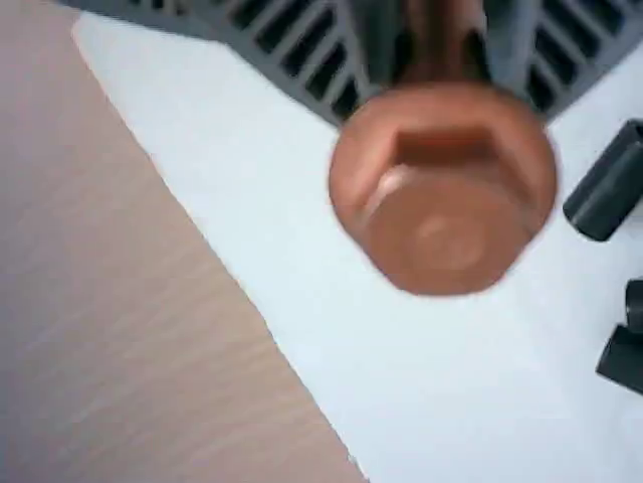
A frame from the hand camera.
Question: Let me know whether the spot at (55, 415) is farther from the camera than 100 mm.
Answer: Yes.

